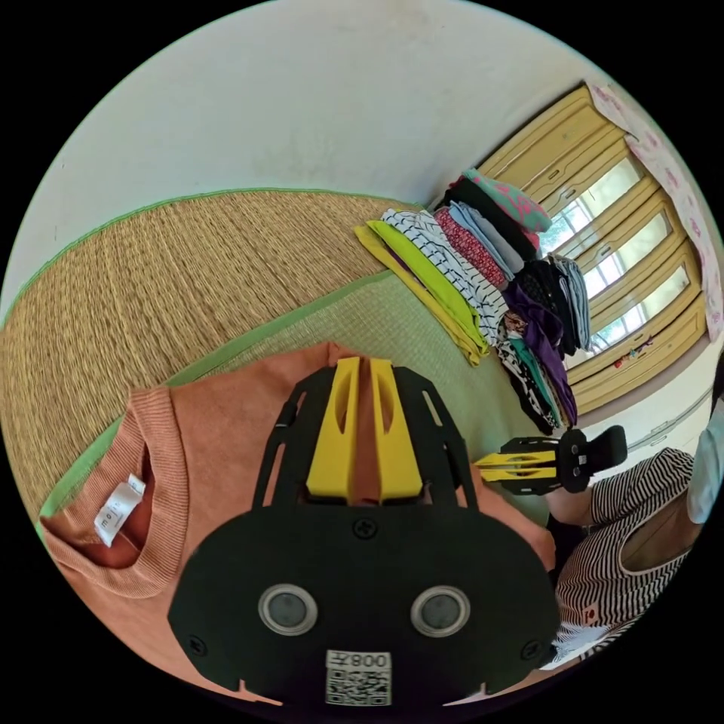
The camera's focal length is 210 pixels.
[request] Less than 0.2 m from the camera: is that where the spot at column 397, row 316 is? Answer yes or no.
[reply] No.
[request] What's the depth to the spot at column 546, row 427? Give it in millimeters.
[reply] Roughly 579 mm.
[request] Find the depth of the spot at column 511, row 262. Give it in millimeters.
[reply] Roughly 694 mm.
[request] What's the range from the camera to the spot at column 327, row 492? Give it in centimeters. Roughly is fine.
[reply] Roughly 6 cm.
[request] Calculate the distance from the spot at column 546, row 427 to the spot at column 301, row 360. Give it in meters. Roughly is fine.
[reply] Roughly 0.84 m.
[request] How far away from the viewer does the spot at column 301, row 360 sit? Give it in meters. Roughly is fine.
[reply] Roughly 0.21 m.
